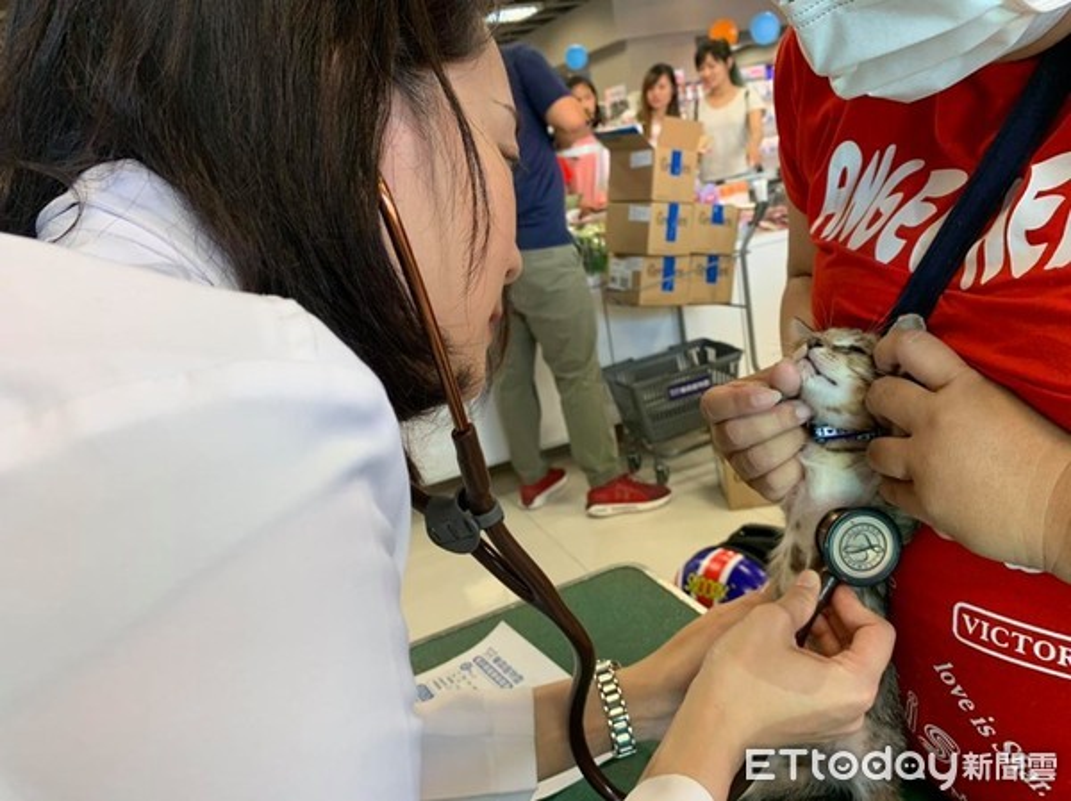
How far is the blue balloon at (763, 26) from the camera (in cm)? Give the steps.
Opposite edges: (764, 10), (764, 46)
Physical span: about 25.7 cm
Span in pixels = 46 - 10 = 36 px
Focal length: about 850 px
Distance = focal length * physical span / span in pixels = 850 * 25.7 / 36 = 606.8 cm
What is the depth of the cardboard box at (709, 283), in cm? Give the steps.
Opposite edges: (711, 254), (711, 305)
Physical span: about 17.9 cm
Span in pixels = 305 - 254 = 51 px
Distance = focal length * physical span / span in pixels = 850 * 17.9 / 51 = 298.3 cm
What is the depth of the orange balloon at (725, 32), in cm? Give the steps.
Opposite edges: (707, 32), (739, 32)
Physical span: about 21.6 cm
Span in pixels = 739 - 707 = 32 px
Distance = focal length * physical span / span in pixels = 850 * 21.6 / 32 = 573.8 cm
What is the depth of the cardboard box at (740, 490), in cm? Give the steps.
Opposite edges: (717, 457), (766, 506)
Physical span: about 21.8 cm
Span in pixels = sqrt((766 - 717)^2 + (506 - 457)^2) = 69 px
Distance = focal length * physical span / span in pixels = 850 * 21.8 / 69 = 268.6 cm
